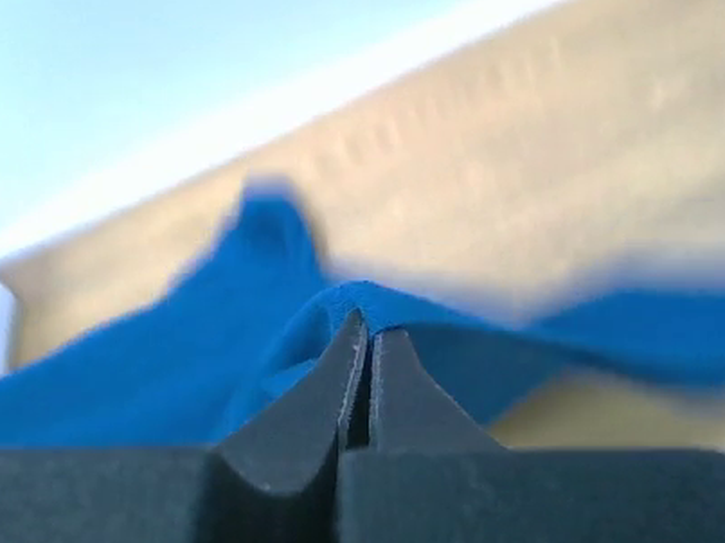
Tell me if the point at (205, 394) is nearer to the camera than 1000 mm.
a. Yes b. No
a
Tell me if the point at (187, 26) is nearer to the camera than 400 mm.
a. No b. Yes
a
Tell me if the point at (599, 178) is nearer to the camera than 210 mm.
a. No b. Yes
a
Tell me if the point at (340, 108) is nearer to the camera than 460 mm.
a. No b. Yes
a
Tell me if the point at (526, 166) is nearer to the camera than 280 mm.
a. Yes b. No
b
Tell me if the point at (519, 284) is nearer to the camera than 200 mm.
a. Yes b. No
b
